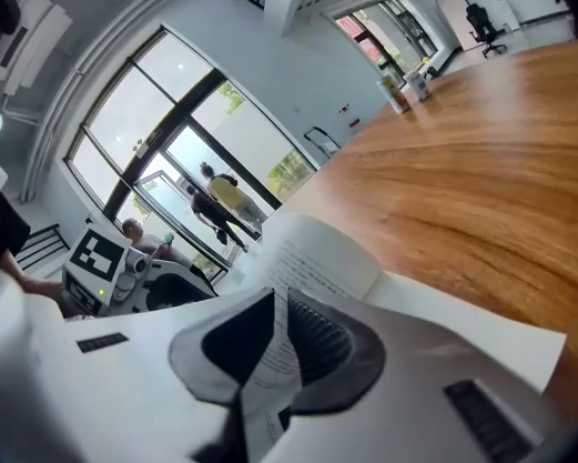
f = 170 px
Question: So how far is pixel (148, 181) from pixel (130, 189)? Report lengths in meters. Reply in plain English.
Answer: Somewhere around 0.42 m.

Question: Which one is farther, camera-wise: pixel (169, 77) or pixel (130, 189)? Reply in plain English.
Answer: Pixel (130, 189), by depth.

Question: I'd like the distance from the camera to pixel (405, 287). Report lengths in meters. Reply in plain English.
Answer: 0.14 m, roughly.

Question: Depth to pixel (148, 181), please. Report lengths in meters. Reply in plain English.
Answer: The camera is 2.42 m from pixel (148, 181).

Question: Say the depth of pixel (232, 168). Report lengths in meters. Reply in plain English.
Answer: Approximately 2.61 m.

Question: From this vantage point, how far off is pixel (142, 109)? Report lengths in meters. Reply in plain English.
Answer: Looks like 1.88 m.

